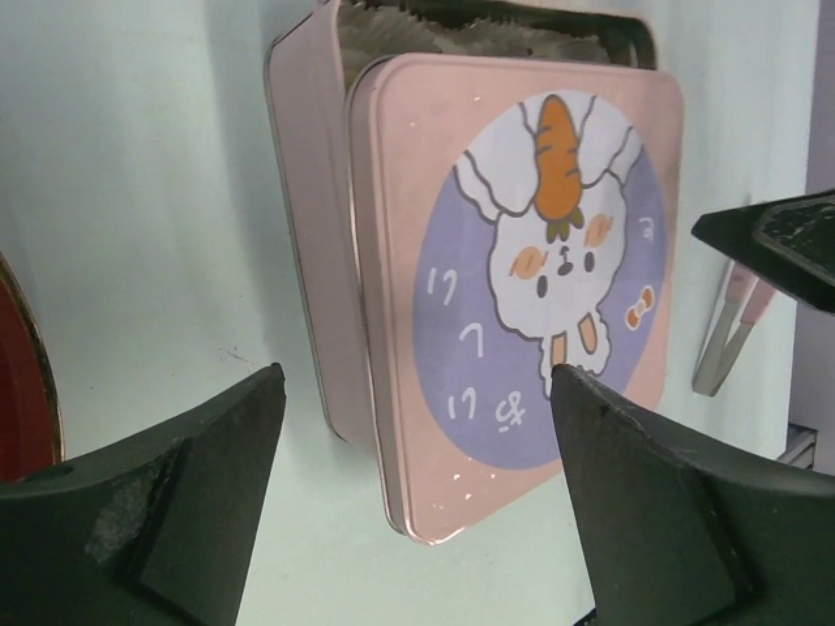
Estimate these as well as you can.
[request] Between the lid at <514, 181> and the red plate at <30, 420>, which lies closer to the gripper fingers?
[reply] The lid
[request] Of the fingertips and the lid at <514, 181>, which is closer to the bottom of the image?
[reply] The fingertips
